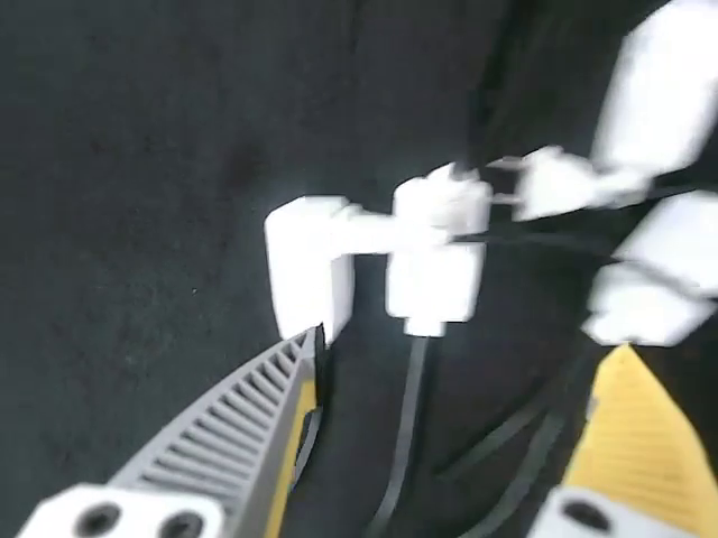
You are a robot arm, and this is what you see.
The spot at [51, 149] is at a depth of 0.21 m.
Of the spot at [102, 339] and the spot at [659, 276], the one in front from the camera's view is the spot at [659, 276].
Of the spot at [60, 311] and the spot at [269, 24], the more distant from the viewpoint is the spot at [60, 311].
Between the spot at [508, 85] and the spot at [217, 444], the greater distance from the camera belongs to the spot at [508, 85].
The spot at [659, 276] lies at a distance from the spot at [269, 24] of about 0.16 m.
